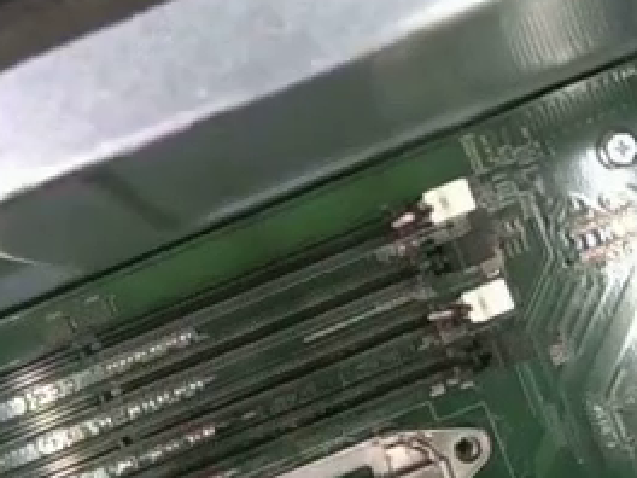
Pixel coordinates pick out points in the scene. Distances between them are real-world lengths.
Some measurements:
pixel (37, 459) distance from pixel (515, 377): 10.4 centimetres
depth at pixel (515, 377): 20.5 centimetres
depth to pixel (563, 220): 20.7 centimetres
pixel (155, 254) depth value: 20.3 centimetres
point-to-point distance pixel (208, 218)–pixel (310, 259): 2.3 centimetres
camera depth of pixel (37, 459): 19.9 centimetres
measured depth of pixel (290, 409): 20.1 centimetres
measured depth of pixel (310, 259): 20.2 centimetres
